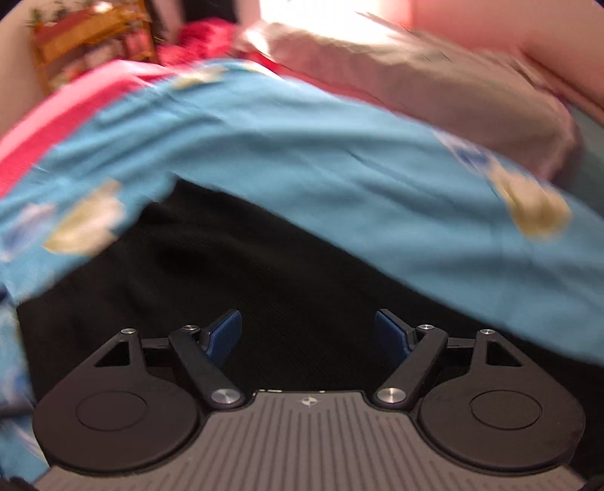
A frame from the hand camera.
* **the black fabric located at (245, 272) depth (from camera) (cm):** 21.0
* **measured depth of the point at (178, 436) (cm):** 4.2
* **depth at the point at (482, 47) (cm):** 78.3
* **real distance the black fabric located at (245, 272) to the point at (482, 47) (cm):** 127.3
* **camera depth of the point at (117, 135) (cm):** 35.5
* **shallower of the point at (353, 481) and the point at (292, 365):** point at (353, 481)
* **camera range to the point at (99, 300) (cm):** 19.0
